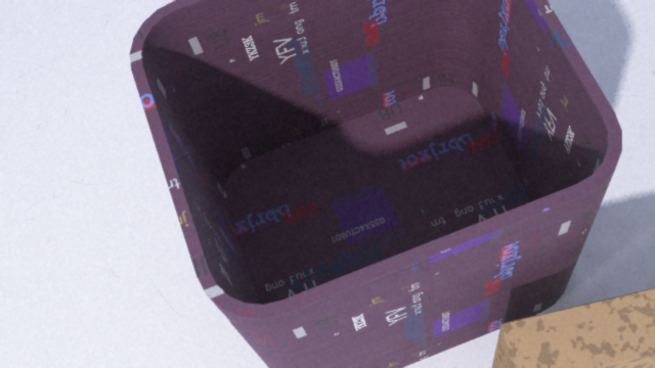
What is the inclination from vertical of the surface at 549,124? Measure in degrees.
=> 0
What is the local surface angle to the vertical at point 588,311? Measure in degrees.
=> 90
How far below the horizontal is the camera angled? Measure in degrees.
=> 65
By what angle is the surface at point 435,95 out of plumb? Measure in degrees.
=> 90
